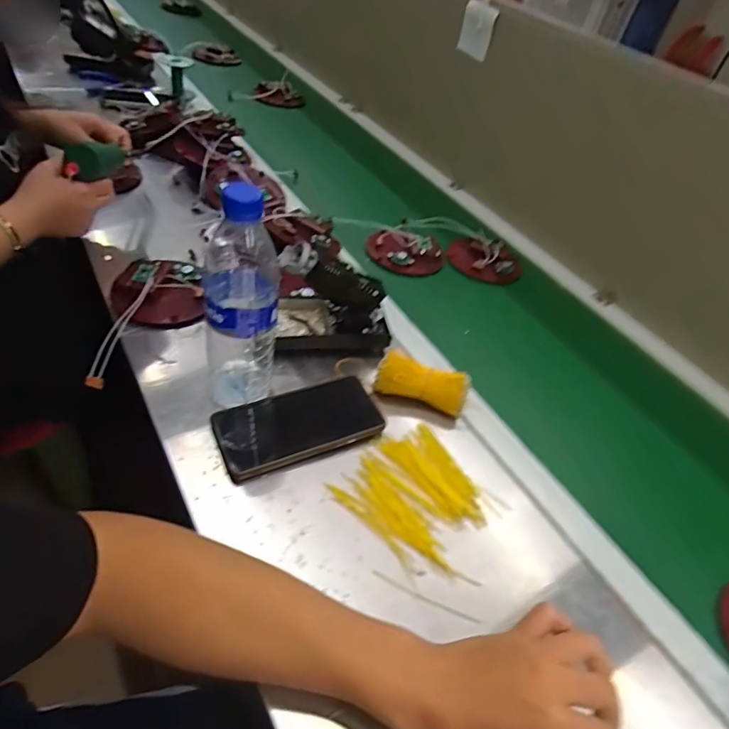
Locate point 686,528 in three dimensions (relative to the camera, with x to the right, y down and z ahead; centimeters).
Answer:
(56.8, 29.0, 91.0)

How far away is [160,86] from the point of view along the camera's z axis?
1.32 metres

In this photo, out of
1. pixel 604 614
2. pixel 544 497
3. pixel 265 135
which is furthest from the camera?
pixel 265 135

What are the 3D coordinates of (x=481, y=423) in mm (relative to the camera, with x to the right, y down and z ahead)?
(133, 67, 585)

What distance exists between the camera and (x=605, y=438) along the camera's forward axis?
0.97m

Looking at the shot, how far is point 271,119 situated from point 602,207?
85.2 cm

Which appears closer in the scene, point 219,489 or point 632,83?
point 219,489

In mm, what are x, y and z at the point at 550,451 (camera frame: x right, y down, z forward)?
(366, 171, 1016)

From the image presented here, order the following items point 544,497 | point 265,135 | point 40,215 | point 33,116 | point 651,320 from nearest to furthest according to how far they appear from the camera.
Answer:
point 544,497 → point 40,215 → point 33,116 → point 651,320 → point 265,135

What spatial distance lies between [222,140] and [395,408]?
23.79 inches

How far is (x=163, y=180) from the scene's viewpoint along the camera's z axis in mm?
934

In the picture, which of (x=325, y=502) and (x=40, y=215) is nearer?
(x=325, y=502)

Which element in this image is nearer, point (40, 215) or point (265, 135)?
point (40, 215)

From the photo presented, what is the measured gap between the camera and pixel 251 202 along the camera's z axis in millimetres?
395

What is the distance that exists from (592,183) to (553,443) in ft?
1.59

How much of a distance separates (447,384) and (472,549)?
17.6 centimetres

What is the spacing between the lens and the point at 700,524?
89.9 centimetres

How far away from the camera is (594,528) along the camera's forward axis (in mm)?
511

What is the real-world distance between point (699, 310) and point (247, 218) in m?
0.83

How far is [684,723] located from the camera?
39.5 cm

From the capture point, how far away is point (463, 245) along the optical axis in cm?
85.7

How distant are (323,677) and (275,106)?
1.29 meters

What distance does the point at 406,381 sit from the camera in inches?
22.20
